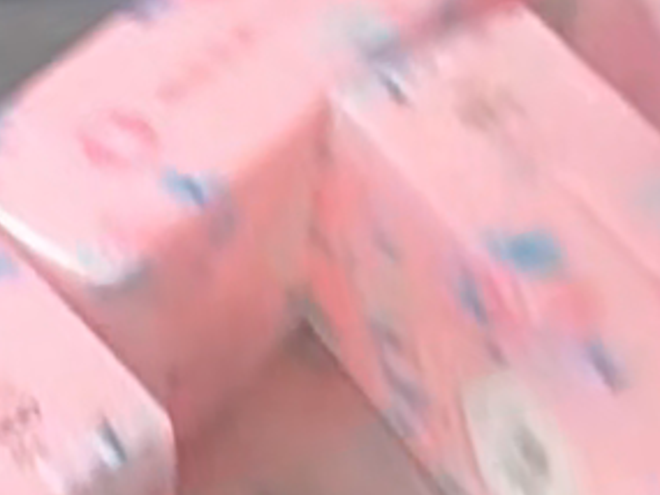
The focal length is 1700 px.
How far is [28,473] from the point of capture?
50.5 cm

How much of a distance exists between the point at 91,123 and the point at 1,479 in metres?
0.153

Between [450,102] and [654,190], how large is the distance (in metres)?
0.075

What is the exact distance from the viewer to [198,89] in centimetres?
61.4

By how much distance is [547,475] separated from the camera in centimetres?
57.7

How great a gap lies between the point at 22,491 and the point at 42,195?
122 mm

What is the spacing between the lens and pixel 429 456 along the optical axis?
65.5cm

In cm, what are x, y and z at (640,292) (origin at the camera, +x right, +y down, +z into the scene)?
(9.8, 1.5, 56.3)

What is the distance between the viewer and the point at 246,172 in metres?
0.590

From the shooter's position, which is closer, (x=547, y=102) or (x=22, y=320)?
(x=22, y=320)

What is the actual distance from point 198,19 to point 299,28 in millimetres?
37

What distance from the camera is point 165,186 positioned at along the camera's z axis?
1.918 ft

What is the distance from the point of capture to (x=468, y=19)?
636 mm

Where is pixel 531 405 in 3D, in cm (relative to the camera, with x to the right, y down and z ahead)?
(6.6, 5.3, 57.4)

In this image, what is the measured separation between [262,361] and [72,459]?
185 mm

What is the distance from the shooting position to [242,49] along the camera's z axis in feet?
2.048

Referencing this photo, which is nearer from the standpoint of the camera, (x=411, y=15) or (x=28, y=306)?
(x=28, y=306)

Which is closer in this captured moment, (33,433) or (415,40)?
(33,433)

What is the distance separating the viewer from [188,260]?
584mm

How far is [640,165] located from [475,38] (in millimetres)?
82

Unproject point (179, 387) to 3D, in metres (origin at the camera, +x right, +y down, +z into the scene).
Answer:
(-0.056, 0.052, 0.635)
